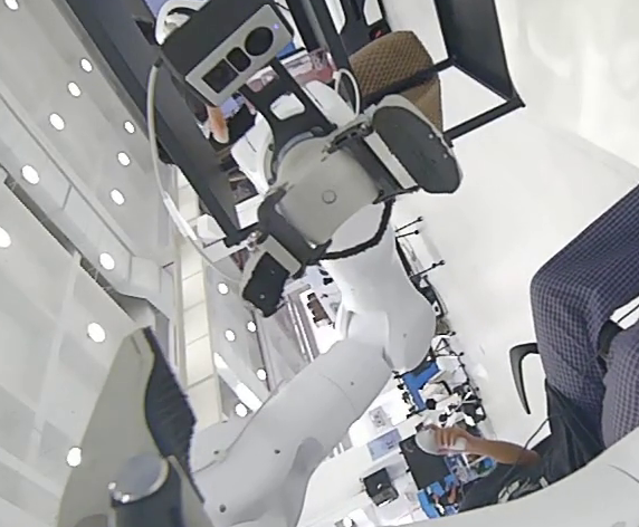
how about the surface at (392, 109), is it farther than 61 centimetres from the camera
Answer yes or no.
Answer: no
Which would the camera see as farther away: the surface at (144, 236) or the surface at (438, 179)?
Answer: In this photo, of the surface at (144, 236) and the surface at (438, 179), the more distant one is the surface at (144, 236).
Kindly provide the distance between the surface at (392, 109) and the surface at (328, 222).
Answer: Measured in 3D, the distance from the surface at (392, 109) to the surface at (328, 222) is 8.2 centimetres.
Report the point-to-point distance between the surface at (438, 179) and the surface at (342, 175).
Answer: The distance of the surface at (438, 179) from the surface at (342, 175) is about 6.1 centimetres.
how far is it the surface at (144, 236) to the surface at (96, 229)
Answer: The straight-line distance between the surface at (144, 236) and the surface at (96, 229) is 93.4 centimetres.
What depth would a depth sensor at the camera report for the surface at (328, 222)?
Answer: The surface at (328, 222) appears at a camera distance of 33.9 centimetres.
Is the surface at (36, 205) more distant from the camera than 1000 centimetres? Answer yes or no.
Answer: no
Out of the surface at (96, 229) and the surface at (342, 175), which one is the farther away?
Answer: Of the surface at (96, 229) and the surface at (342, 175), the one sitting further away is the surface at (96, 229).
